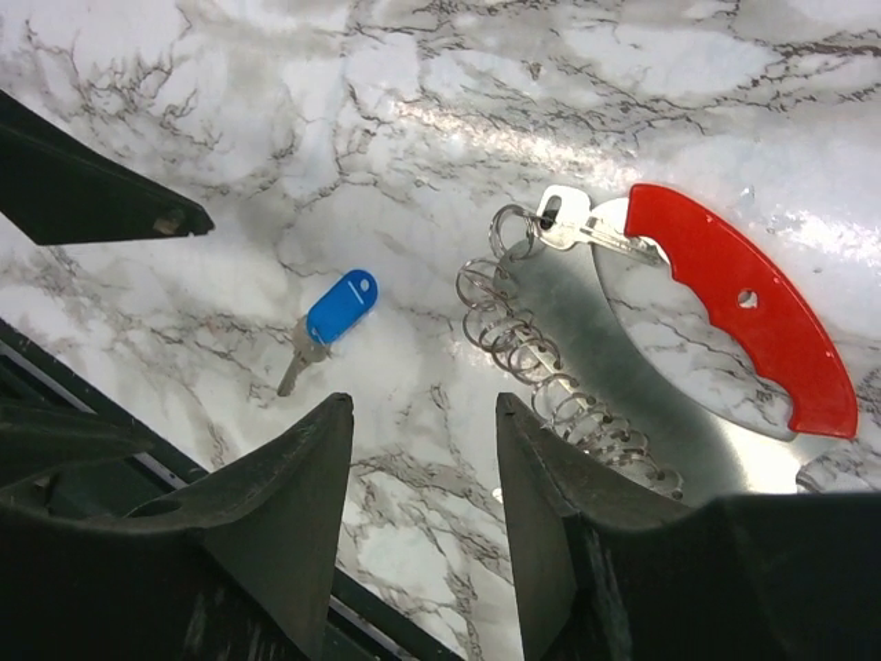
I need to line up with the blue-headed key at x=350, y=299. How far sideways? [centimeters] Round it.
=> From here, 4 centimeters left.
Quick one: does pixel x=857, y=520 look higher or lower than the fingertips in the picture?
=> In the picture, pixel x=857, y=520 appears lower than the fingertips.
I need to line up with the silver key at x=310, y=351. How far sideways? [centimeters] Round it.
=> From here, 7 centimeters left.
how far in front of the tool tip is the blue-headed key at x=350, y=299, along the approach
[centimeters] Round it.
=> Still 11 centimeters.
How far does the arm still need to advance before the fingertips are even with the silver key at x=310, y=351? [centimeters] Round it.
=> 10 centimeters forward.
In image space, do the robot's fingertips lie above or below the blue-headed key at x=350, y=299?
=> In the image, the robot's fingertips are below the blue-headed key at x=350, y=299.
